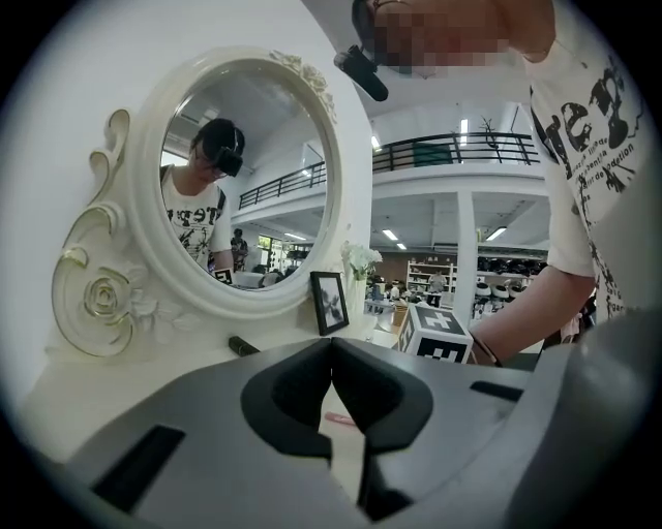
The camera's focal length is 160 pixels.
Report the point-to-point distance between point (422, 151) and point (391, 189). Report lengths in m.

roughly 0.94 metres

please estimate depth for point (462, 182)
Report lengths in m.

1.61 metres from the camera.

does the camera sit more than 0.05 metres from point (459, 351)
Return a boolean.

True

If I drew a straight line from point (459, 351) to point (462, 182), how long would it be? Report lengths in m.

Estimated: 2.54 metres.

